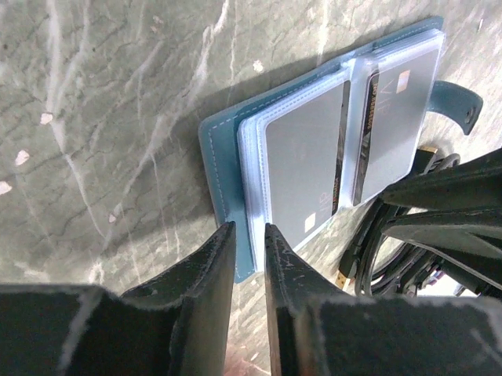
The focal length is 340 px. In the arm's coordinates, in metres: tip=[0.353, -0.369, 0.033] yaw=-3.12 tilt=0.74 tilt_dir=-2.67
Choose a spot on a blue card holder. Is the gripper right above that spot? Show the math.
Blue card holder: pixel (454, 102)
Spot straight below the gripper: (237, 219)
Gap right in the picture ≈ 0.147 m
Gap up in the picture ≈ 0.030 m
Picture right, in the arm's axes = (cos(yaw), sin(yaw)) = (cos(-3.12), sin(-3.12)) = (-1.000, -0.022)
Picture up, in the arm's axes = (-sin(yaw), cos(yaw)) = (0.022, -1.000)
Move = gap right · picture right + gap up · picture up = 0.147 · (-1.000, -0.022) + 0.030 · (0.022, -1.000) = (-0.146, -0.033) m
Target = tip + move = (0.353, -0.369) + (-0.146, -0.033) = (0.207, -0.402) m
Length of the move = √((-0.146)² + (-0.033)²) = 0.150 m
Lined up (within 0.02 m)? 0.150 ≥ 0.02, so no
